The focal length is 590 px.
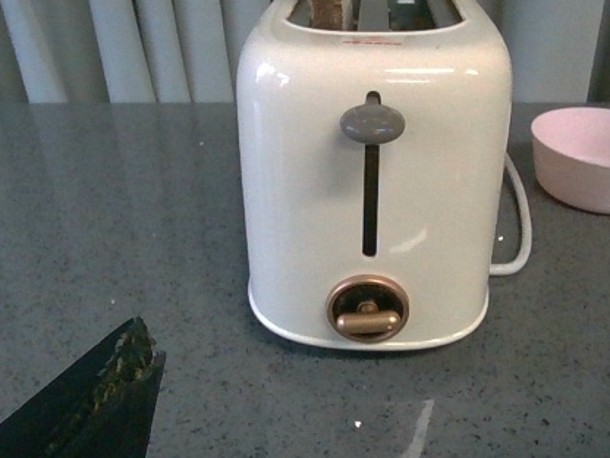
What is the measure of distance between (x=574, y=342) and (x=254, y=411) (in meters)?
0.174

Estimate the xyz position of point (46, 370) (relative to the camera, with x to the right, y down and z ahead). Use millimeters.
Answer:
(-134, 73, 311)

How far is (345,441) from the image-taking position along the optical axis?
0.875 feet

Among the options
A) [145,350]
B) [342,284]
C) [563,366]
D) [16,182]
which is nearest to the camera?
[145,350]

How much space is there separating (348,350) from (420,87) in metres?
0.149

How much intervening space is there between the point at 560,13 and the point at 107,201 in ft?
1.532

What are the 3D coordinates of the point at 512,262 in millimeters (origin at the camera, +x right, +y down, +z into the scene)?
(132, 21, 366)

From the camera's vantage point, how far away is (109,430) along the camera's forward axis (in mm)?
84

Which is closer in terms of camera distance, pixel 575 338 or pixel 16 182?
pixel 575 338

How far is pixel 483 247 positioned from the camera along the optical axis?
278 mm

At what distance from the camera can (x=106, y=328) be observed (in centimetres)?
33.8

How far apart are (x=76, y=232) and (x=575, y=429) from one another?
34.2 cm

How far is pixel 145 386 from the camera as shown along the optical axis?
0.312 feet

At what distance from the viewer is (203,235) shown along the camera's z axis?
41.7cm

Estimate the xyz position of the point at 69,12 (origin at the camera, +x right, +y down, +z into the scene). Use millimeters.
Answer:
(-252, -232, 626)

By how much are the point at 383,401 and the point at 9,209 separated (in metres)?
0.332

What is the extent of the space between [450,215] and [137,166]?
1.111 ft

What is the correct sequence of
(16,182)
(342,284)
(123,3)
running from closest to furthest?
(342,284) → (16,182) → (123,3)

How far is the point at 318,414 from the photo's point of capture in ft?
0.918

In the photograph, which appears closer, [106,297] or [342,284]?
[342,284]

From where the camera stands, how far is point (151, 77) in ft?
2.125

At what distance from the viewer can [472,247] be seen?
27.2cm

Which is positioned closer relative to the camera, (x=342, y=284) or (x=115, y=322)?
(x=342, y=284)
